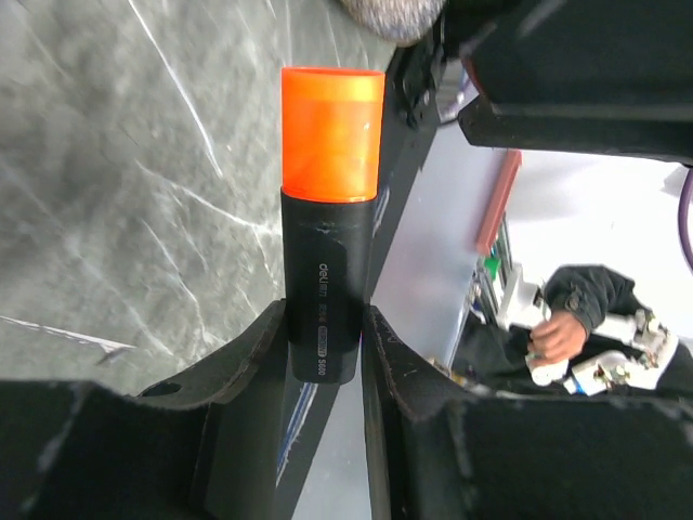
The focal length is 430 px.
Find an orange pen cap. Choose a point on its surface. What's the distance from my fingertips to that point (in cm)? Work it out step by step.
Where the fingertips would meet: at (328, 313), depth ≈ 14.9 cm
Orange pen cap: at (330, 105), depth ≈ 10.0 cm
Ahead = object depth − fingertip depth = 10.0 − 14.9 = -4.9 cm
Right of the fingertips ≈ 0.3 cm
Down from the fingertips ≈ -5.5 cm
Straight-line distance = √(ahead² + right² + down²) = √((-4.9)² + 0.3² + (-5.5)²) = 7.4 cm
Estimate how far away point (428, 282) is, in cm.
55.9
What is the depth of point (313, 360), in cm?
14.4
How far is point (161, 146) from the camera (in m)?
0.19
